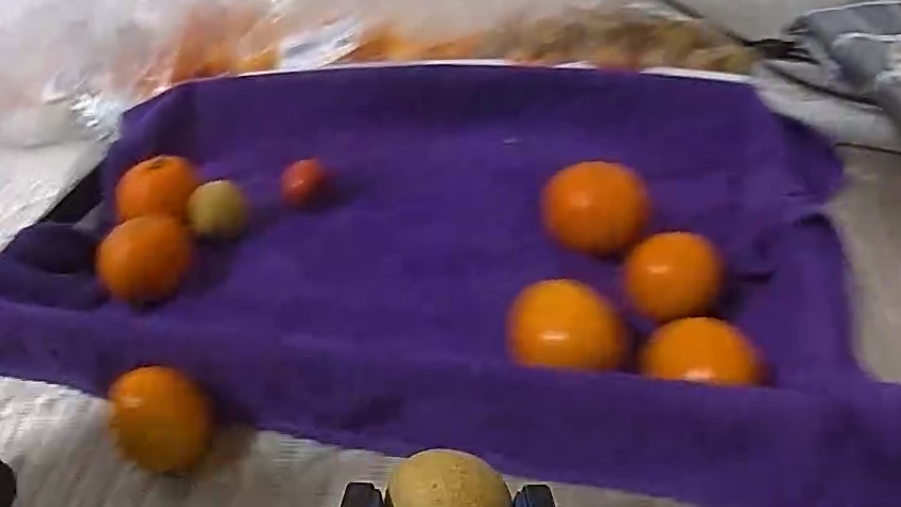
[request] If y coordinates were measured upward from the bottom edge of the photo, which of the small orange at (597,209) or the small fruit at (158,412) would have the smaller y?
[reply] the small fruit
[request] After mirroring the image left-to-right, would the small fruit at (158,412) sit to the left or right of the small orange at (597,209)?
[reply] right
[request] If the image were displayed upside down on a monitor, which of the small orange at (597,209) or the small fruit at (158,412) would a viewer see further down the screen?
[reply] the small orange
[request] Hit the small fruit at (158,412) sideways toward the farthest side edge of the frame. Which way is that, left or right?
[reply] right
